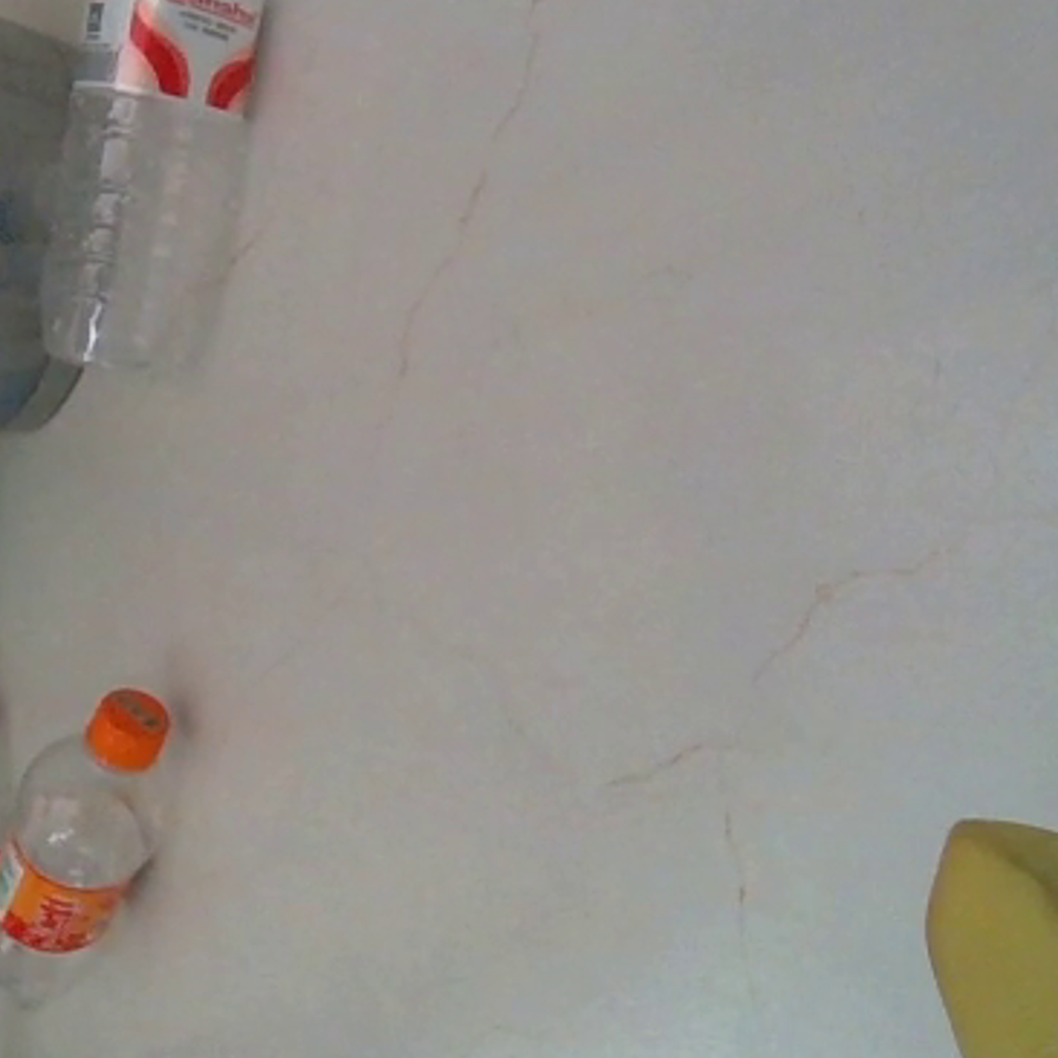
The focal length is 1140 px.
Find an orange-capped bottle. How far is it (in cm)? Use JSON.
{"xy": [85, 828], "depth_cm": 45.7}
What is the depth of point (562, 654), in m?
0.318
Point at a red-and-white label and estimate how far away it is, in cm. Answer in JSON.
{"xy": [180, 24], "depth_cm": 42.0}
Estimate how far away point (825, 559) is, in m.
0.259
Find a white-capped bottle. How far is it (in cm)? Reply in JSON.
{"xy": [148, 192], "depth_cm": 43.4}
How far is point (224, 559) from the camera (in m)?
0.457
